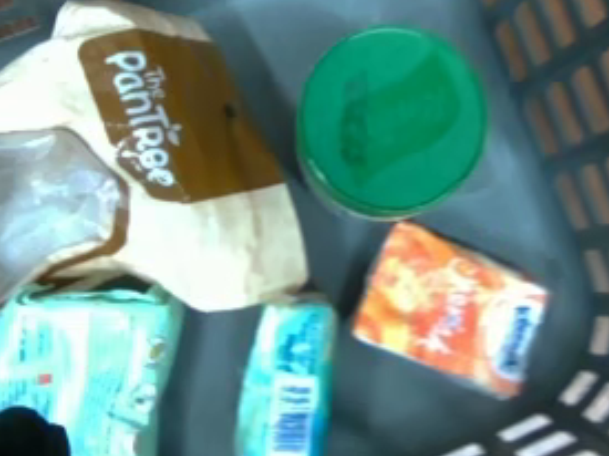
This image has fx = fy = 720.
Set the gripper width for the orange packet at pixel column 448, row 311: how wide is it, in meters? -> My estimate is 0.049 m.
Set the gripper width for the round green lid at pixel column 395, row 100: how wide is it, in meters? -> My estimate is 0.064 m.
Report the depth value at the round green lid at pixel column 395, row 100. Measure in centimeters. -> 24.6 cm from the camera.
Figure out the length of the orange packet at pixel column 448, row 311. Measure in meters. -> Estimated 0.072 m.
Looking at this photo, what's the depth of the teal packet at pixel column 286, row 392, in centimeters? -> 26.8 cm.
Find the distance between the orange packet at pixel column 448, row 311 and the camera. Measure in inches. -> Estimated at 11.6 in.
